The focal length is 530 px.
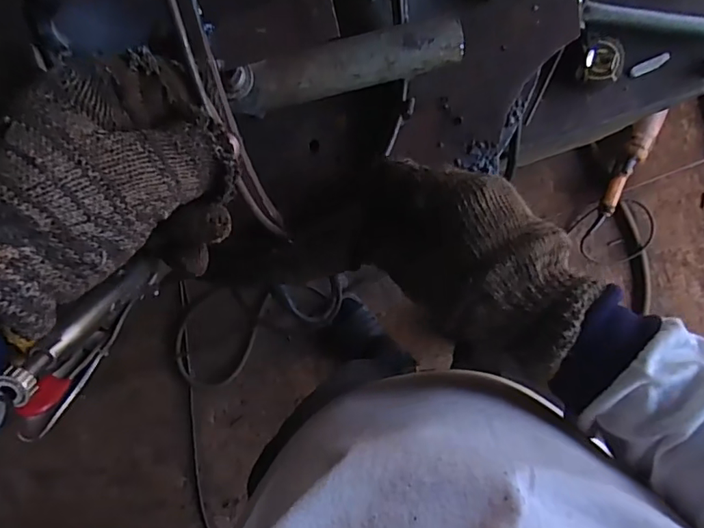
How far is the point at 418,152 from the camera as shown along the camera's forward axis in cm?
38.4

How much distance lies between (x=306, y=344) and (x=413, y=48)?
0.990m

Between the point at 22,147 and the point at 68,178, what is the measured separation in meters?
0.022

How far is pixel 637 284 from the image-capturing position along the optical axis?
1196mm

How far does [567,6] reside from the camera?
1.246 feet

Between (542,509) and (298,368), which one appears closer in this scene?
(542,509)

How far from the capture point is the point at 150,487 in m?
1.319

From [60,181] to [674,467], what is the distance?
0.308m

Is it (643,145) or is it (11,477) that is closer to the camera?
(643,145)

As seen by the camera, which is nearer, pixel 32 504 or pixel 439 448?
pixel 439 448

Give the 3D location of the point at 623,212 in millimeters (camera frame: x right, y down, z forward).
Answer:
(608, -115, 1194)

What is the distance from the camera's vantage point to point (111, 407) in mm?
1308

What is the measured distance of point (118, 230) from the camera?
0.714 ft

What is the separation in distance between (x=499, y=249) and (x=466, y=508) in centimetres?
13.1

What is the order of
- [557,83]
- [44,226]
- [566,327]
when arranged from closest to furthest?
[44,226] → [566,327] → [557,83]

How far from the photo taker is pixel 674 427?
10.17 inches

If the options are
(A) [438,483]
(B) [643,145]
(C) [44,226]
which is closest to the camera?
(C) [44,226]

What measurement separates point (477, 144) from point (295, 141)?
0.132 metres

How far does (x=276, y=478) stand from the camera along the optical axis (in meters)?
0.284

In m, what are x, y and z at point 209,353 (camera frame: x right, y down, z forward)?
(-0.341, 0.215, 1.244)

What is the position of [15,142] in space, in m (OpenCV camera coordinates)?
(-0.132, -0.048, 0.205)

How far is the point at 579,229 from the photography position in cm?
120.1

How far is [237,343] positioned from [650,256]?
3.171ft
